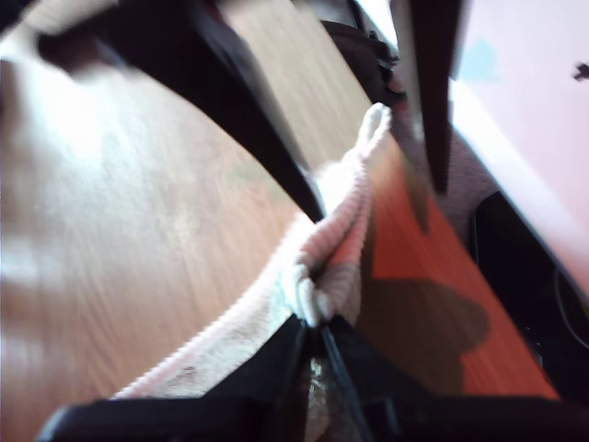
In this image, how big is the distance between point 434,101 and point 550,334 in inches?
5.33

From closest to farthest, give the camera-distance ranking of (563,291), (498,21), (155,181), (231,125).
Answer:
(231,125) → (563,291) → (498,21) → (155,181)

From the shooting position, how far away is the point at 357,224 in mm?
150

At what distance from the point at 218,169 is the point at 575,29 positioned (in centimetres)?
23.4

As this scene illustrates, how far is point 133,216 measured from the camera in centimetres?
33.7

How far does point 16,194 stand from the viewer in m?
0.42

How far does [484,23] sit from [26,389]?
429 mm

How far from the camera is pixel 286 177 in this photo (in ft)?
0.46

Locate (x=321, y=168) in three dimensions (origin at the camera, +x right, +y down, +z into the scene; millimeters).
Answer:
(13, -38, 269)

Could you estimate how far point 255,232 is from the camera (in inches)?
10.99

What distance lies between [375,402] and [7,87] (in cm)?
59.0

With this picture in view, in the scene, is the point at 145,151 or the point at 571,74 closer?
the point at 571,74

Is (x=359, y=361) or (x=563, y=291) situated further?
(x=563, y=291)

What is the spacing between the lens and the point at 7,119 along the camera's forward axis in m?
0.47

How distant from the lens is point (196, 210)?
308 millimetres

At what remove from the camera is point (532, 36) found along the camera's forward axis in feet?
0.75

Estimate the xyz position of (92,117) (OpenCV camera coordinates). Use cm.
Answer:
(-19.8, -10.3, 39.7)

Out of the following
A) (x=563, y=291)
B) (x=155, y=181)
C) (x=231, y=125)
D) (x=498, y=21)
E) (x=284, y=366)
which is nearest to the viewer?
(x=284, y=366)

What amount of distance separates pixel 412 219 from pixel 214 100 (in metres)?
0.14

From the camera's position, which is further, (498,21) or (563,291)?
(498,21)

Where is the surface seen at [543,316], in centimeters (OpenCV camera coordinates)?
(11.6, 4.3, 20.0)

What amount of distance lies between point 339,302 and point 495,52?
194 millimetres

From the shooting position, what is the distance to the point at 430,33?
0.12 metres
